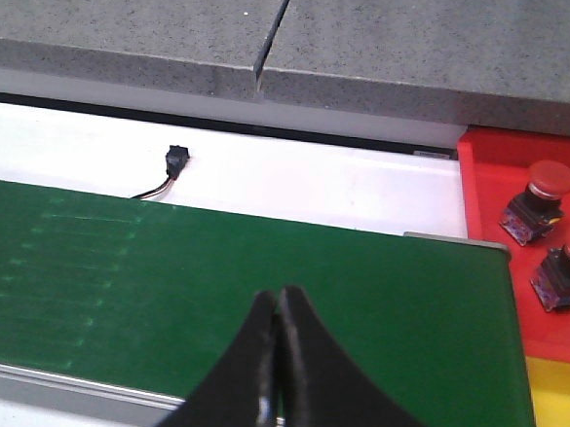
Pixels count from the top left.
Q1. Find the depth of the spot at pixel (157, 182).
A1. Roughly 19.9 in

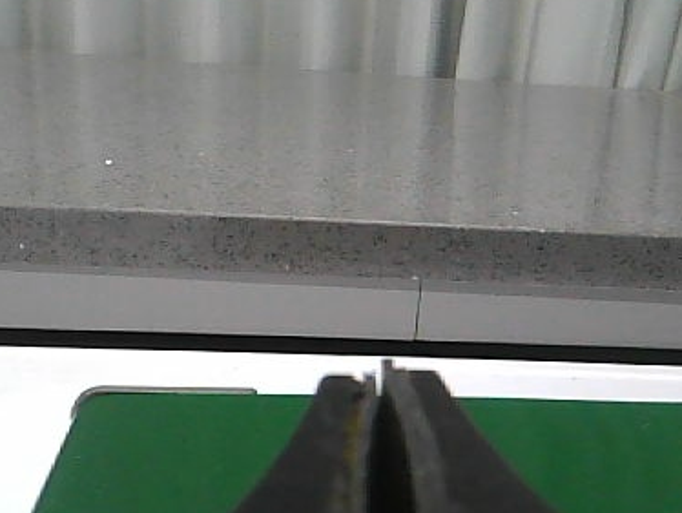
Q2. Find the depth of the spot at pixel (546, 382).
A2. Roughly 23.1 in

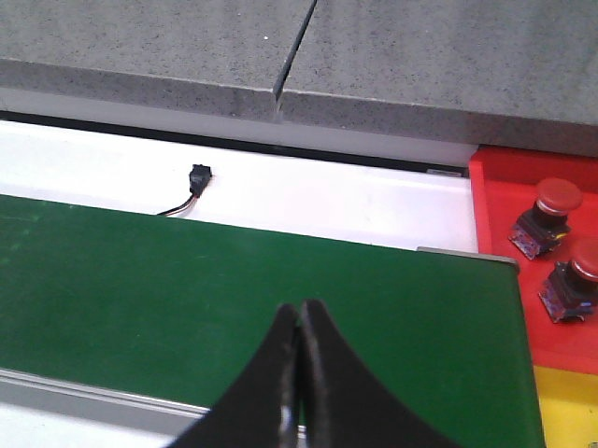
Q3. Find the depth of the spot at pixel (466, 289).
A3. Roughly 13.6 in

